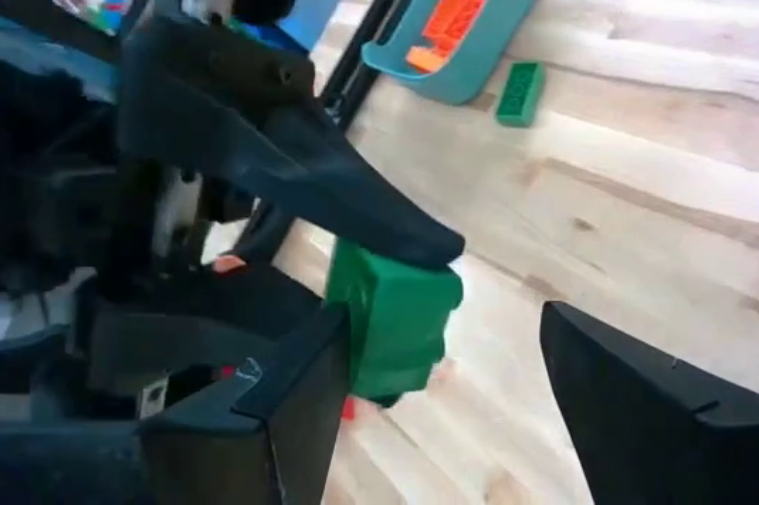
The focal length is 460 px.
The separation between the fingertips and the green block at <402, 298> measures 1.8 centimeters.
